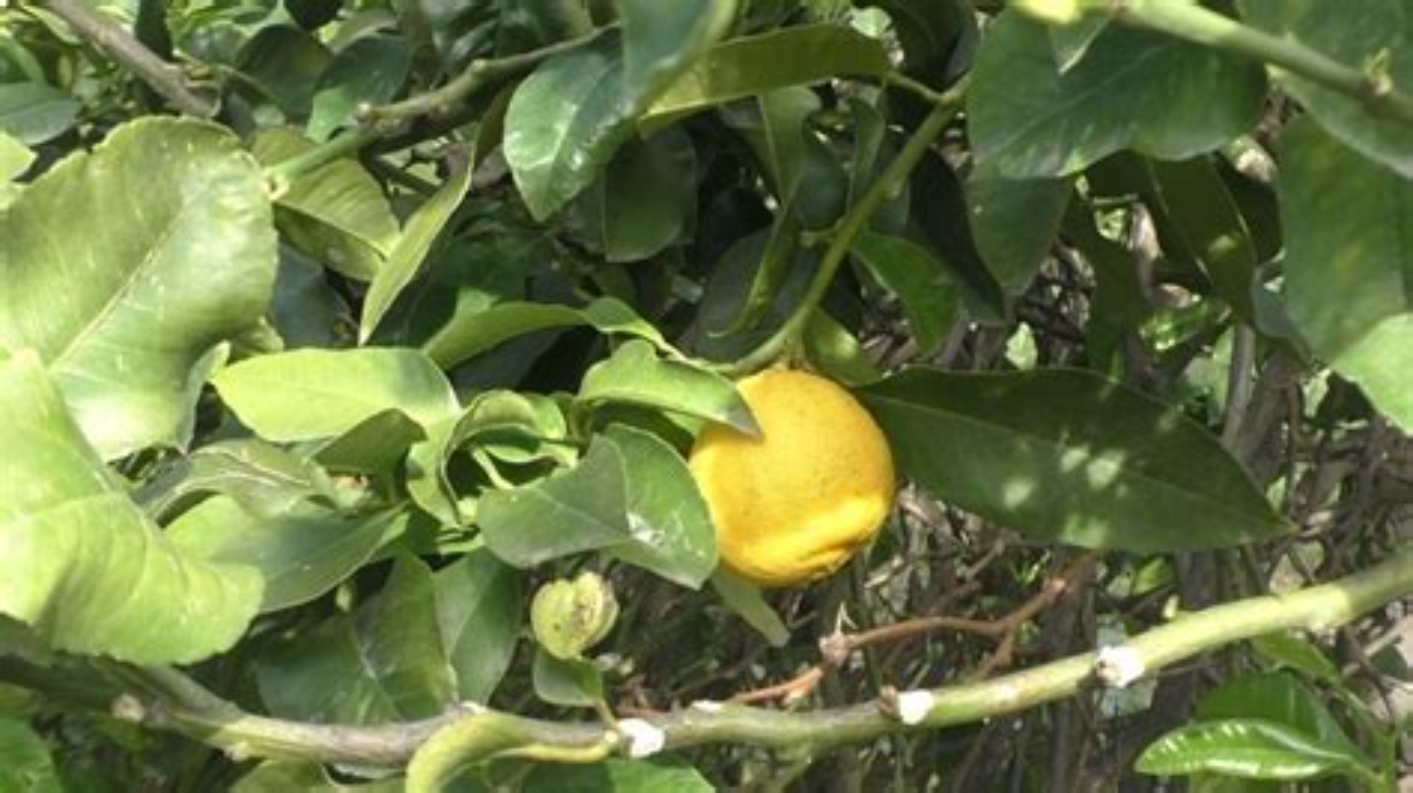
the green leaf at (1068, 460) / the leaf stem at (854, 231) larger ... green leaf
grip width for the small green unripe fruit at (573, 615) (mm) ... 25
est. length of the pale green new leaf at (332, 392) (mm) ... 68
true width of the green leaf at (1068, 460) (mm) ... 53
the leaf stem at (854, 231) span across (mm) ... 6
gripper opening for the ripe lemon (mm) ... 62
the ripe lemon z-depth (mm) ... 941
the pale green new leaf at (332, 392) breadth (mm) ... 26
